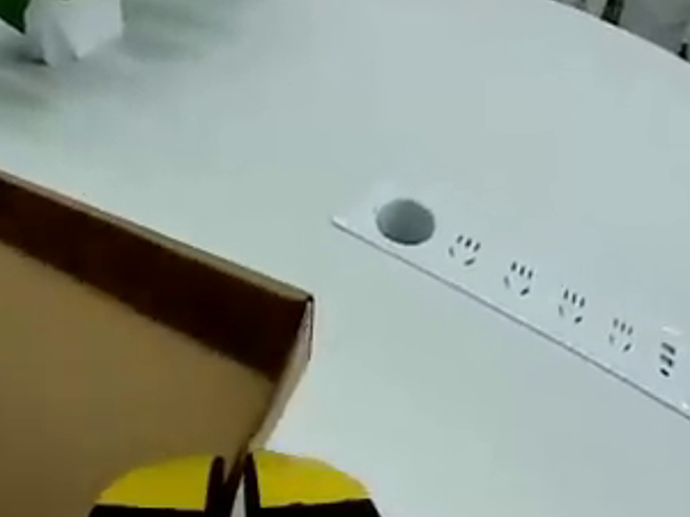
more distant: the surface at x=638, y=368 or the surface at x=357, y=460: the surface at x=638, y=368
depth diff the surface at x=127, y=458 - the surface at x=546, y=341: -5.4 in
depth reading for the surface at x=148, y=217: 12.7 in
